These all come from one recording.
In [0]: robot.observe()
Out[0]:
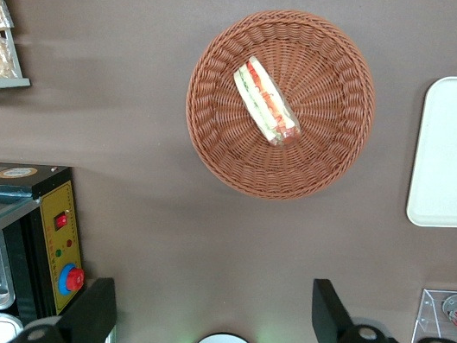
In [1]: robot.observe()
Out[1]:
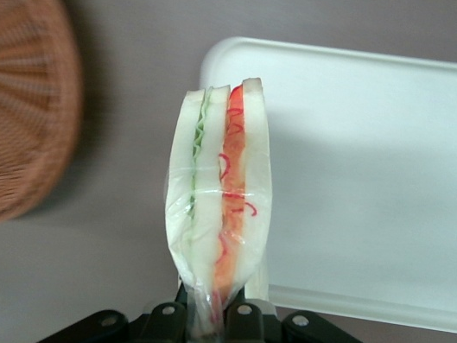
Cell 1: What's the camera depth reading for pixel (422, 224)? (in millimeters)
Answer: 325 mm
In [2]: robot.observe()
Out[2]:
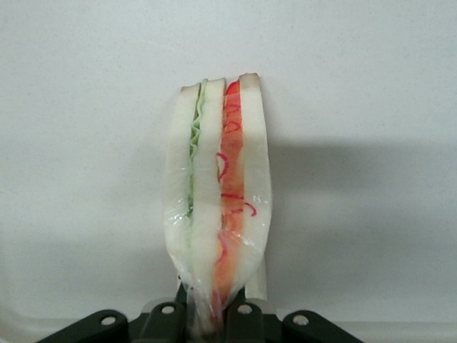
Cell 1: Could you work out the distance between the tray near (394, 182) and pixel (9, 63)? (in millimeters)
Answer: 380 mm
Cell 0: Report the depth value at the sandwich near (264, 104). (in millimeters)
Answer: 474 mm
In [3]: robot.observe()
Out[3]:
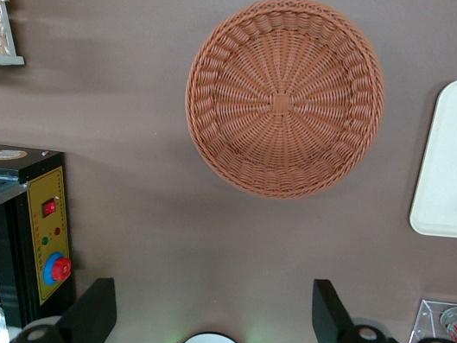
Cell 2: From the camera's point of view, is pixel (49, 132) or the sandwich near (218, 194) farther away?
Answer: pixel (49, 132)
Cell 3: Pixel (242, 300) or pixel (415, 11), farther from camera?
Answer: pixel (242, 300)
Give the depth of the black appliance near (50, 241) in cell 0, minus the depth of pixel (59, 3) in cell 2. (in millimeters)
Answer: 393 mm
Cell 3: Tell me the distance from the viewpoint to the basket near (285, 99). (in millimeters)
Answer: 533 mm
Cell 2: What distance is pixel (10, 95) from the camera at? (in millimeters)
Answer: 207 mm
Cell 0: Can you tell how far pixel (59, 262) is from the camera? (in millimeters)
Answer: 619 mm
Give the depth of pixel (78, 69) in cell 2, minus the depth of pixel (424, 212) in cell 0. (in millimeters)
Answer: -398 mm
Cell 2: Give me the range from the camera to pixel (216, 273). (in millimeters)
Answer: 125 mm
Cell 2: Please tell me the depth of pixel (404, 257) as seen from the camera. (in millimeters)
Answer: 221 mm
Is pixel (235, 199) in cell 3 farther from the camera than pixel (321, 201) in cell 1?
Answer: yes
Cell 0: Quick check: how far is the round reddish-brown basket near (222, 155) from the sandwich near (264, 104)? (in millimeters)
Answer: 141 mm
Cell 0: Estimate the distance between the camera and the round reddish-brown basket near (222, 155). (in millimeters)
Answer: 581 mm
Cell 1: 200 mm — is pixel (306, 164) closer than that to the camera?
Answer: no
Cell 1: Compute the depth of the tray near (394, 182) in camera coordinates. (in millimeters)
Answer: 317 mm
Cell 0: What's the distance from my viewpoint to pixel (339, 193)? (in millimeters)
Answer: 607 mm
